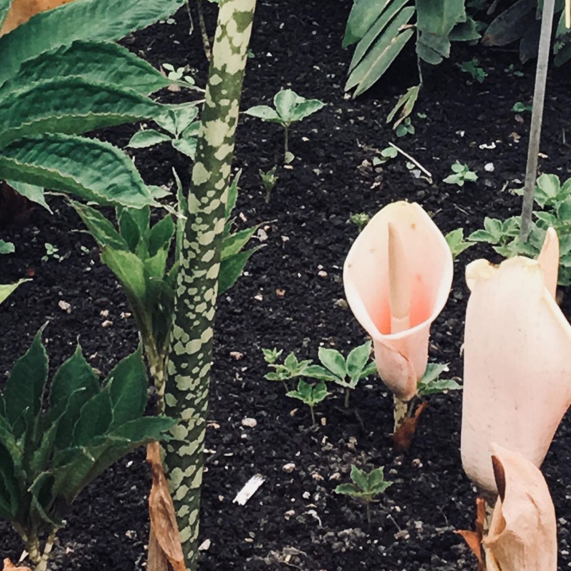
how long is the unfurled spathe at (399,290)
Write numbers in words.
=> fifteen centimetres
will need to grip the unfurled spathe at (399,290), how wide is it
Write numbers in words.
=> eight centimetres
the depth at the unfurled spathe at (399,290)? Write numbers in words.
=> one hundred forty-nine centimetres
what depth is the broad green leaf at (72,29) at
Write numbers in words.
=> one hundred twelve centimetres
